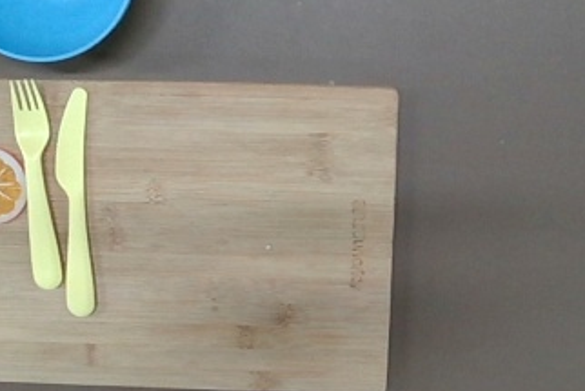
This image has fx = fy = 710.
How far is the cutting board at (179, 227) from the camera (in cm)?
55.2
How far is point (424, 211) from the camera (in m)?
0.537
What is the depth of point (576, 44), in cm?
51.7
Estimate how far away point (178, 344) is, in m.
0.546
